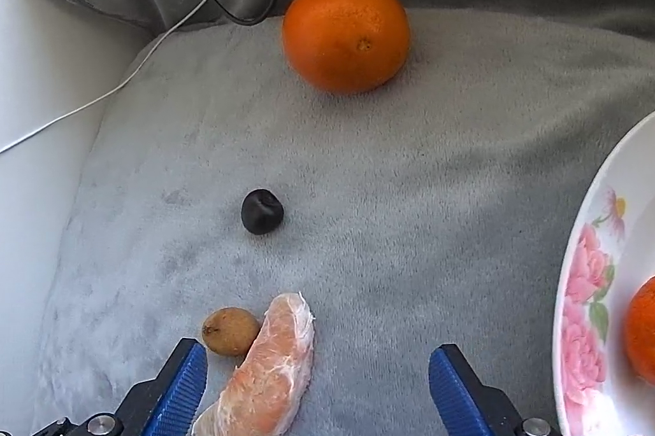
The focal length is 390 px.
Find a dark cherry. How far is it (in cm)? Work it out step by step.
Position in the image: (259, 210)
Edges: (245, 197), (276, 228)
Size in pixels = sqrt((276 - 245)^2 + (228 - 197)^2) = 44 px
Real size: about 2.4 cm
Depth = focal length * real size / size in pixels = 390 * 2.4 / 44 = 21.3 cm
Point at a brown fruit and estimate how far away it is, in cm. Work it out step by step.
Position in the image: (231, 328)
Edges: (206, 319), (253, 342)
Size in pixels = sqrt((253 - 206)^2 + (342 - 319)^2) = 52 px
Real size: about 2.7 cm
Depth = focal length * real size / size in pixels = 390 * 2.7 / 52 = 20.2 cm
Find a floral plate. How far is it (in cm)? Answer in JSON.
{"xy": [648, 210], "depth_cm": 11.1}
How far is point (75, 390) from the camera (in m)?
0.278
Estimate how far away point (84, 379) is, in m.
0.273
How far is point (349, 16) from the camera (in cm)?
15.3
